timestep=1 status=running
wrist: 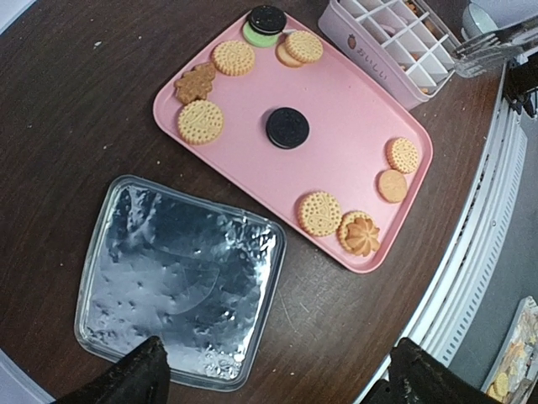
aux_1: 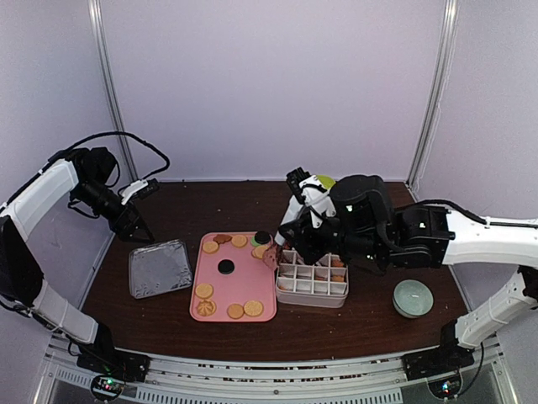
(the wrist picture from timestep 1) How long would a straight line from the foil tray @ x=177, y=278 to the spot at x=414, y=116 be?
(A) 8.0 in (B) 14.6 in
(B) 14.6 in
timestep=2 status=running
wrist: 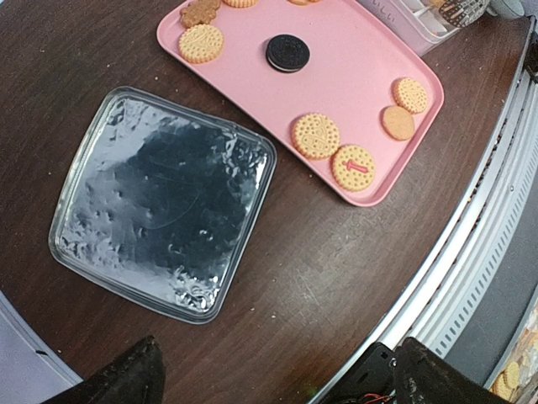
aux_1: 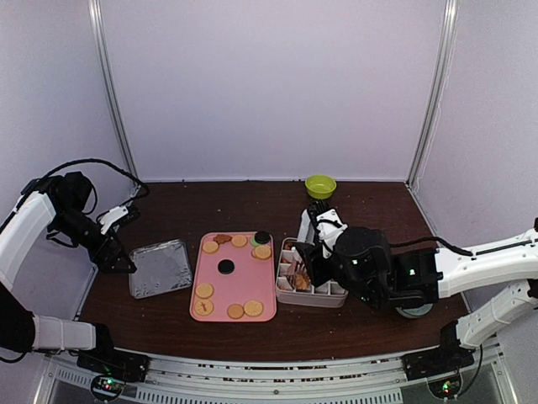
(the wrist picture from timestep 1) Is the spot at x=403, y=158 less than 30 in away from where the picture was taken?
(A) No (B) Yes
(B) Yes
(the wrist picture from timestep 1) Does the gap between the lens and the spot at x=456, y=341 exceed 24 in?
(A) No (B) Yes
(A) No
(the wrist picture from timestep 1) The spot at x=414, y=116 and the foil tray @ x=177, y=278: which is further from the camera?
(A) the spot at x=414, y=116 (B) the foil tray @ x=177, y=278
(A) the spot at x=414, y=116
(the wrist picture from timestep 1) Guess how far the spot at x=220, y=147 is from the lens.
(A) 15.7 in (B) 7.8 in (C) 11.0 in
(C) 11.0 in
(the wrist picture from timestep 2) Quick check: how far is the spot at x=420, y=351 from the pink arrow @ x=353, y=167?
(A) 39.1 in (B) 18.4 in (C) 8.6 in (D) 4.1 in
(C) 8.6 in
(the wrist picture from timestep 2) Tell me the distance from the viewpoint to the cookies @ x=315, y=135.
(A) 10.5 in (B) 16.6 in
(A) 10.5 in
